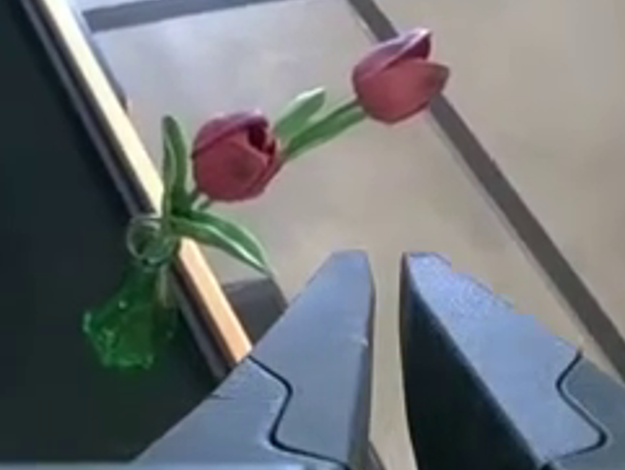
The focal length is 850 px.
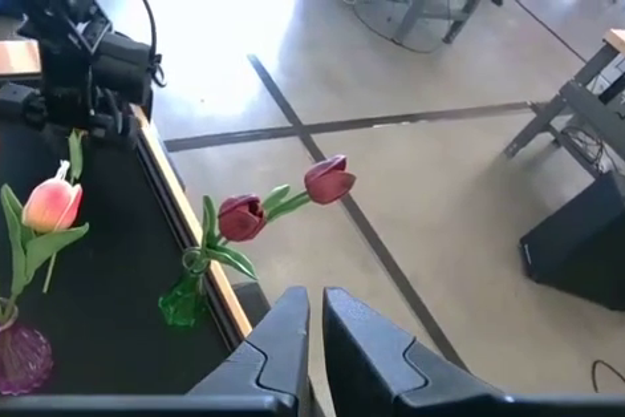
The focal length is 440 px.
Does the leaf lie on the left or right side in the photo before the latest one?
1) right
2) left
2
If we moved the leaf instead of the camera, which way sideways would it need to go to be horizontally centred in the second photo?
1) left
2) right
2
